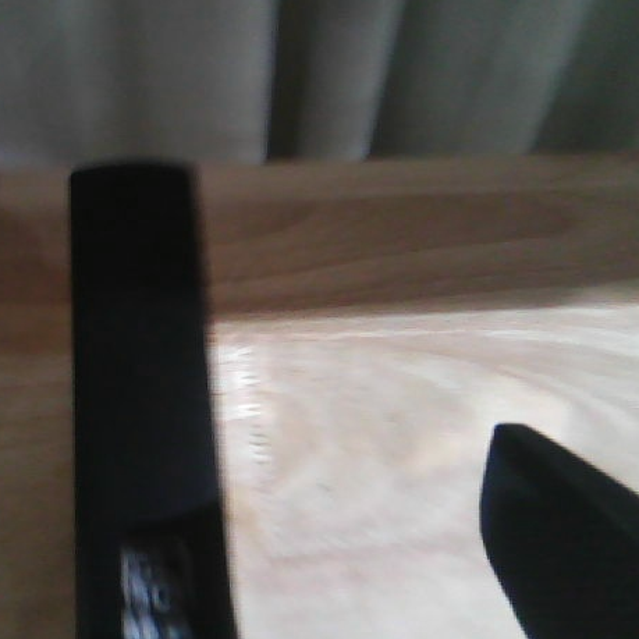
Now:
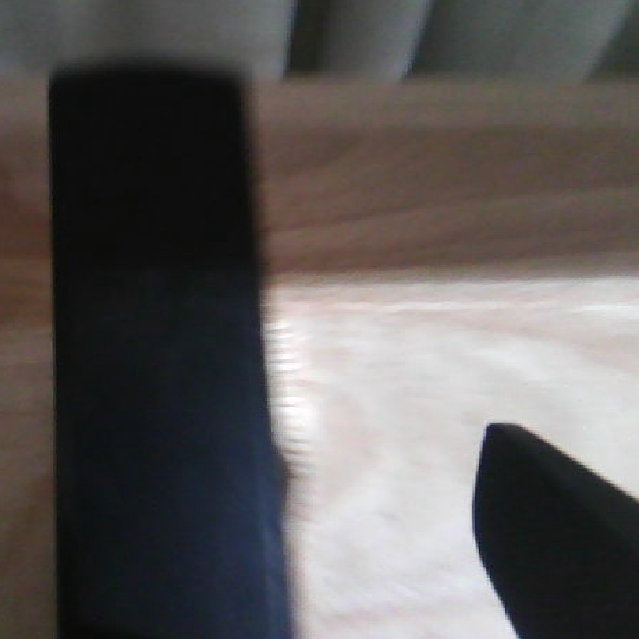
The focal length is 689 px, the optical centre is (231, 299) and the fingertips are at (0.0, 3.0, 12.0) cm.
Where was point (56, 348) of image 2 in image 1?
[74, 369]
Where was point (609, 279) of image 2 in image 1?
[513, 310]
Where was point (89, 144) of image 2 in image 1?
[98, 214]
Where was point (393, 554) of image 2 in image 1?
[327, 515]
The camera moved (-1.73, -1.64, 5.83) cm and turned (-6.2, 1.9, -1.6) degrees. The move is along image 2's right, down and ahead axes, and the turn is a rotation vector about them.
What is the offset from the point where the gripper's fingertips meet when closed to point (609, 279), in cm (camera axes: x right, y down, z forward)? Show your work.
Match in image 1: (513, 310)
Lens distortion: small
Corrected for the turn = (513, 310) rotated by (6.2, -1.9, 1.6) degrees = (488, 243)
Disparity in x = 488 − 609 = -121 px
Pixels from centre = 488 − 231 = 257 px
Depth = (focal length × move right − pixels from centre × move ahead) ÷ disparity = (689 × (-1.73) − 257 × 5.83) ÷ (-121) = (-1191.97 − 1498.31) ÷ (-121) = -2690.28 ÷ (-121) = 22.2 cm
Right of the camera ≈ 12.0 cm
Down from the camera ≈ -0.6 cm
Offset = (right, down, depth) − fingertips = (12.0, -0.6, 22.2) − (0.0, 3.0, 12.0) = (12.0, -3.6, 10.2) cm
Between the fingers? no
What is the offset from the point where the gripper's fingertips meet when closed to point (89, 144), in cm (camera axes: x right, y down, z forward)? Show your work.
Match in image 1: (98, 214)
Lens distortion: small, but the shift is too small to rely on once the turn is undone
Estimated depth ≈ 13.1 cm
Right of the camera = (x − centre x) × depth ÷ focal length = (89 − 231) × 13.1 ÷ 689 = -2.7 cm
Down from the camera = (y − centre y) × depth ÷ focal length = (144 − 299) × 13.1 ÷ 689 = -2.9 cm
Offset = (right, down, depth) − fingertips = (-2.7, -2.9, 13.1) − (0.0, 3.0, 12.0) = (-2.7, -5.9, 1.1) cm
Between the fingers? no
